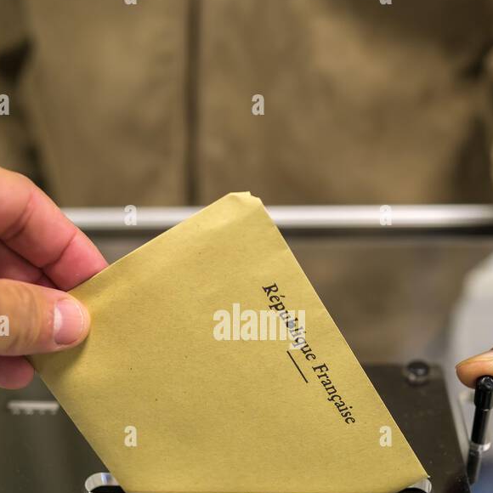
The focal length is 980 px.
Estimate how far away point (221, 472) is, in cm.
36.4
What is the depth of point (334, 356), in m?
0.335
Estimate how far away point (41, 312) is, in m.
0.321
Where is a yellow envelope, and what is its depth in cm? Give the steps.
Position in the image: (225, 375)
Opposite edges: (86, 282), (401, 488)
Span in the image = √((401 - 86)² + (488 - 282)²) = 376 px
Real span ≈ 13.0 cm
Distance from the camera = focal length × real span / span in the image = 980 × 13.0 / 376 = 33.9 cm
